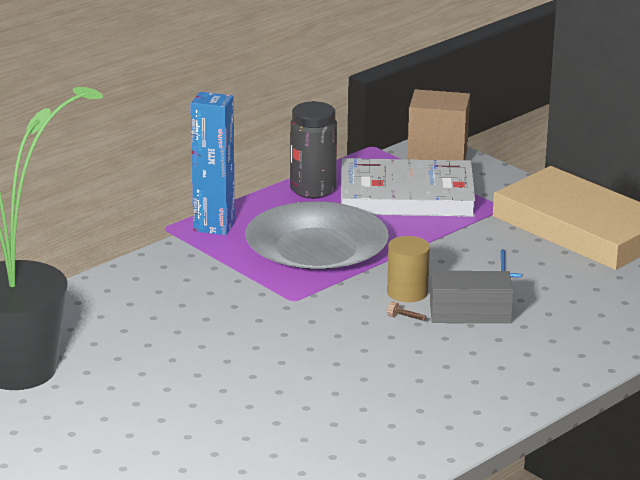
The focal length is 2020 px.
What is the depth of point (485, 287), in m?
2.46
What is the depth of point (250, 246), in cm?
260.1
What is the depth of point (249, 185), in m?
4.46
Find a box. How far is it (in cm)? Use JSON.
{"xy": [573, 215], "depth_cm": 266.0}
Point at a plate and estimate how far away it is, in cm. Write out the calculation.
Pixel: (316, 235)
Edge pixels: (245, 235), (387, 235)
Span in pixels = 387 − 245 = 142 px
Actual span ≈ 18.5 cm
Distance = focal length × actual span / span in pixels = 2020 × 18.5 / 142 = 263.2 cm
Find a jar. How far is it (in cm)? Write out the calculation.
Pixel: (313, 149)
Edge pixels: (313, 101), (313, 198)
Span in pixels = 198 − 101 = 97 px
Actual span ≈ 13.2 cm
Distance = focal length × actual span / span in pixels = 2020 × 13.2 / 97 = 274.9 cm
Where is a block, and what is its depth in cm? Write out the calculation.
Pixel: (471, 297)
Edge pixels: (430, 296), (512, 297)
Span in pixels = √((512 − 430)² + (297 − 296)²) = 82 px
Actual span ≈ 10.0 cm
Distance = focal length × actual span / span in pixels = 2020 × 10.0 / 82 = 246.3 cm
